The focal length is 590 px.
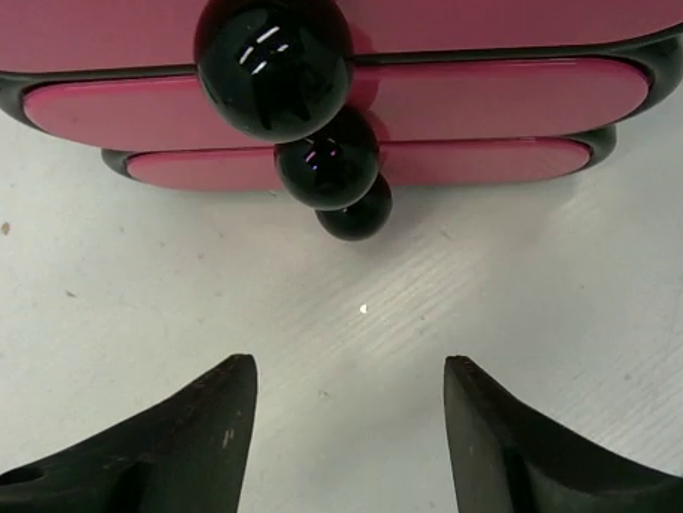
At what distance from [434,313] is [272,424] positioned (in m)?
0.086

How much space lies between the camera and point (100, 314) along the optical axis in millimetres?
272

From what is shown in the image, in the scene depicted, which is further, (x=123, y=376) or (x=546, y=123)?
(x=123, y=376)

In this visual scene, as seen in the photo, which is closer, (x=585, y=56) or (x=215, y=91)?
(x=215, y=91)

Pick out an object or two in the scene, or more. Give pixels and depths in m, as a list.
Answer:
- pink drawers (486, 93): 0.156 m

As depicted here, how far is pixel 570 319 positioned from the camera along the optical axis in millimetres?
242

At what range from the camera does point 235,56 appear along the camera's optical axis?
107mm

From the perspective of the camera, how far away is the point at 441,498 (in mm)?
238

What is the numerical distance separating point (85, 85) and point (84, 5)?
0.134ft

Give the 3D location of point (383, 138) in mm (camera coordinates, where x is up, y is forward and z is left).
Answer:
(37, 188, -13)

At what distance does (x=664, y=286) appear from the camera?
239 mm

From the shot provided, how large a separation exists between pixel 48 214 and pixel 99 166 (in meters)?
0.033

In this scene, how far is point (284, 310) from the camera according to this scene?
0.854 ft

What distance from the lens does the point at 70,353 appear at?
27.2cm

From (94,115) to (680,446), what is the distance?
0.248 m

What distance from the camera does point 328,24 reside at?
0.111 meters

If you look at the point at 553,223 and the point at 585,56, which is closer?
the point at 585,56

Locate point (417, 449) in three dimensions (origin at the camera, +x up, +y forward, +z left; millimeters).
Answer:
(-82, 243, -33)
